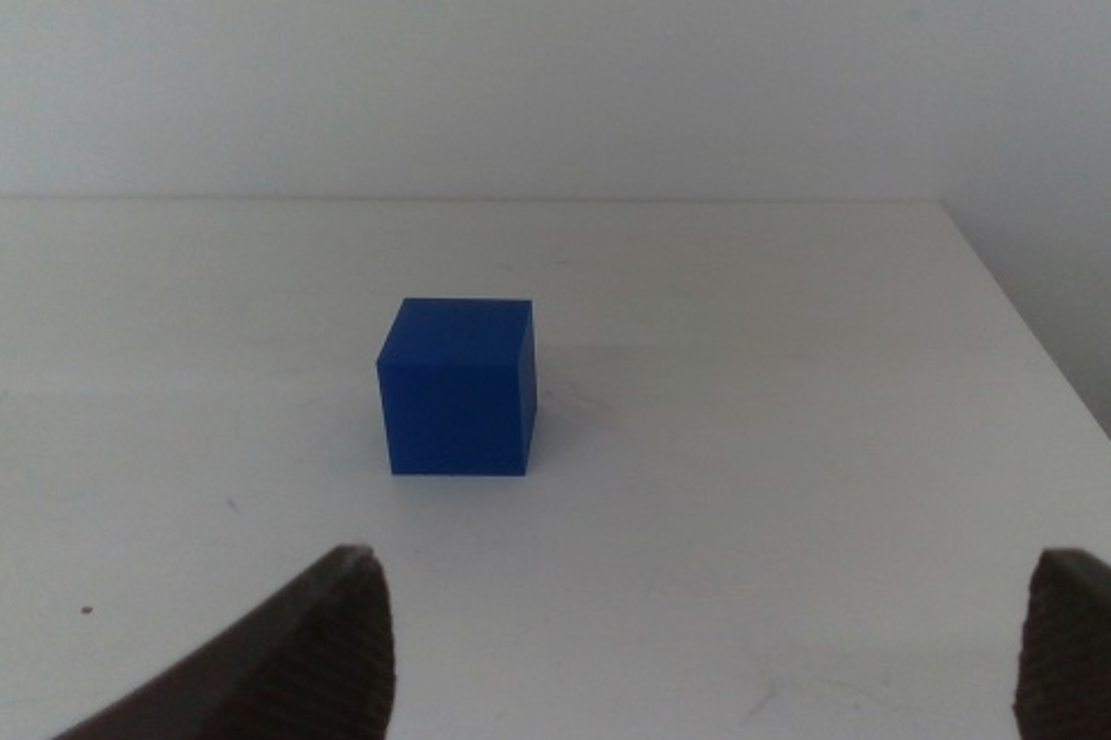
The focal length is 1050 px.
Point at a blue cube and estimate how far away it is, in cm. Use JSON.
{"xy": [454, 364], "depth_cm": 38.2}
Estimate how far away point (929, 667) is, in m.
0.328
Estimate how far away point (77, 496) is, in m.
0.390
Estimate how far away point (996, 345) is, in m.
0.513
